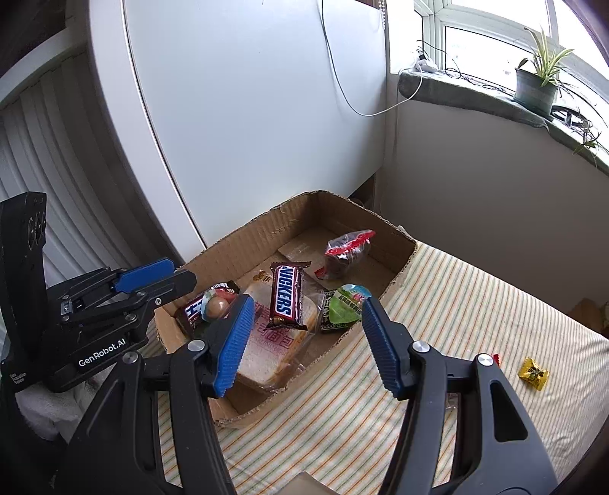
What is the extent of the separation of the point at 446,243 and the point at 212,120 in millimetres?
782

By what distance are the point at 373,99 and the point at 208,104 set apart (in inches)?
18.13

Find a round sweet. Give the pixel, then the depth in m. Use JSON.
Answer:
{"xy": [217, 305], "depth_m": 0.228}

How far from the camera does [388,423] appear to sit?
6.22 inches

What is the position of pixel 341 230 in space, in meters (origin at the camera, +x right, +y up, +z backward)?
(0.049, 0.015, -0.324)

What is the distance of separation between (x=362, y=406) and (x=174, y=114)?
0.358m

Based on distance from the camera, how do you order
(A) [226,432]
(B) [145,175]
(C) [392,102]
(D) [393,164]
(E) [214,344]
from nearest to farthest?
(E) [214,344], (A) [226,432], (B) [145,175], (C) [392,102], (D) [393,164]

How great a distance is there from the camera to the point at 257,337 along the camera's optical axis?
0.198 metres

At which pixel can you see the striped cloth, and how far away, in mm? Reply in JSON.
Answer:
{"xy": [476, 316], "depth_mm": 217}

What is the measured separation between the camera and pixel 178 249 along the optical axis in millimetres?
276

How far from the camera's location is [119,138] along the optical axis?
16.0 cm

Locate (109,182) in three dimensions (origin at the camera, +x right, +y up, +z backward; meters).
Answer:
(-0.305, 0.091, -0.259)

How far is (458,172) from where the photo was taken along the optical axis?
555mm

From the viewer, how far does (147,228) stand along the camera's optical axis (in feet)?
1.138

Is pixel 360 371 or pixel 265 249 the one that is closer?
pixel 360 371

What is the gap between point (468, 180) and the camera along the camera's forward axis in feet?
1.790

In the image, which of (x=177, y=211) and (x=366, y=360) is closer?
(x=366, y=360)

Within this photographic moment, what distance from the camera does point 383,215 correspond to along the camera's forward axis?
0.861 m

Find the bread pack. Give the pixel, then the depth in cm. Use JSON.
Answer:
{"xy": [267, 354], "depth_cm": 18.7}

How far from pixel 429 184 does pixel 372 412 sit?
66.9 cm
